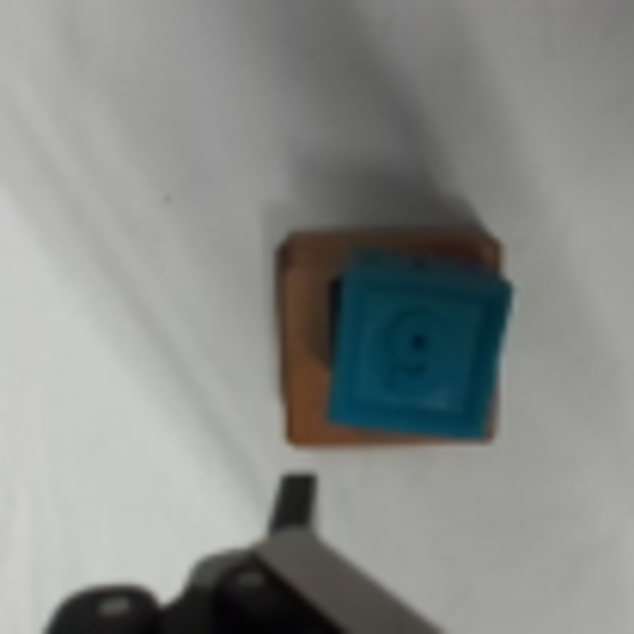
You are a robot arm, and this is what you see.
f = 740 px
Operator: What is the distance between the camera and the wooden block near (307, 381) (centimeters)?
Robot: That's 30.7 cm.
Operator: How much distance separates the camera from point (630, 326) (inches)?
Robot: Somewhere near 13.0 in.
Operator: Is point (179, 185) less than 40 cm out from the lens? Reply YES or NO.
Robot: YES
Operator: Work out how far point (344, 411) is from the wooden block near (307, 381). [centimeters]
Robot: Around 3.9 cm.
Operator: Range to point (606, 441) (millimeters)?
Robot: 343 mm, roughly.
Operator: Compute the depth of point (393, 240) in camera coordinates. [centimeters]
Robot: Its depth is about 30.8 cm.
